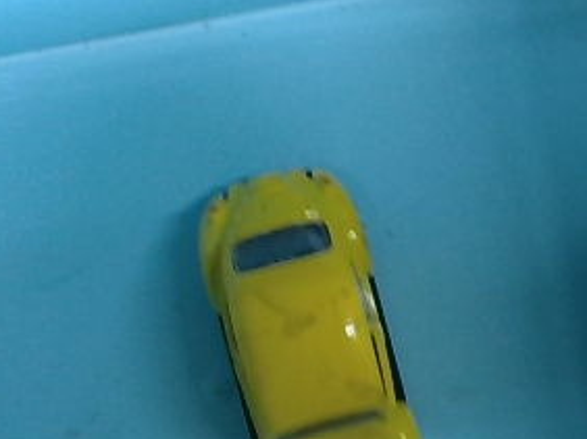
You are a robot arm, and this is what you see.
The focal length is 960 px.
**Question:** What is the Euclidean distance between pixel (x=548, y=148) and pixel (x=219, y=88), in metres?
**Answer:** 0.100 metres.

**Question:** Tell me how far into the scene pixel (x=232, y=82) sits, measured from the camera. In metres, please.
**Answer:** 0.287 metres.

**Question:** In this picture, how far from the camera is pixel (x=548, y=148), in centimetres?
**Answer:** 28.6 centimetres.

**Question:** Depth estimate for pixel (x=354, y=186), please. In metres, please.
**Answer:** 0.288 metres.

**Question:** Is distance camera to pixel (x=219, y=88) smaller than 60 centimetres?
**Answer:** Yes.

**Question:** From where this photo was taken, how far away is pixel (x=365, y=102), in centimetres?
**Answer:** 28.6 centimetres.

